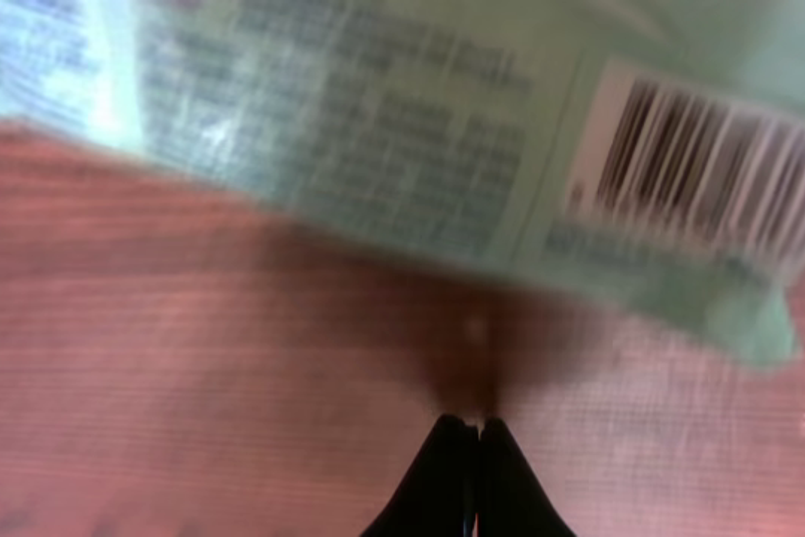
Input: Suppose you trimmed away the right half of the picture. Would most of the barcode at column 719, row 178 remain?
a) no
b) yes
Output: a
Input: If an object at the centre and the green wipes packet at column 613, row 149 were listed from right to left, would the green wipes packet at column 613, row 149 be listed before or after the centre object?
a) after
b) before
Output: b
